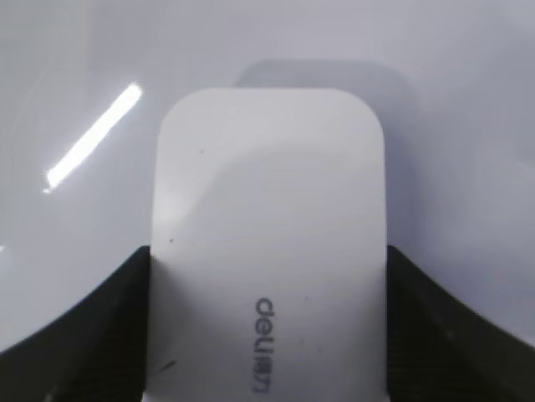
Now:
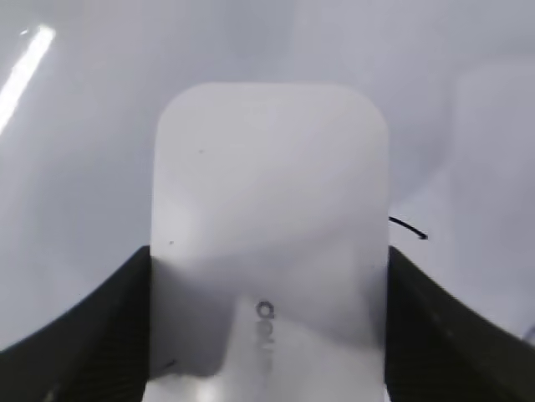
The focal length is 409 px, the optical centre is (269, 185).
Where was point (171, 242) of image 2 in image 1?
moved
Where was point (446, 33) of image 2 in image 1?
out of view
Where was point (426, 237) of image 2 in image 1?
out of view
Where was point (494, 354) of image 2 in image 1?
on the gripper
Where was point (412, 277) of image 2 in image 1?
on the gripper
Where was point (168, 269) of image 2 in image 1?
moved
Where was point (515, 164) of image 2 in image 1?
out of view
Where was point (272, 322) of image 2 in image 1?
moved
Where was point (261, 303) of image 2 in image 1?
moved
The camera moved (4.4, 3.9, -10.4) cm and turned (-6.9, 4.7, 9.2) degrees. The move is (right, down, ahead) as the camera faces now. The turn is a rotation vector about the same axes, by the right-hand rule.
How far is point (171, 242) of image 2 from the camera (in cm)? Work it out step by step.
In image 1: it moved, so can't triangulate
Estimated depth ~ 10.6 cm
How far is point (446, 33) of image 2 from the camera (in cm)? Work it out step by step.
In image 1: out of view, so can't triangulate
Estimated depth ~ 21.2 cm
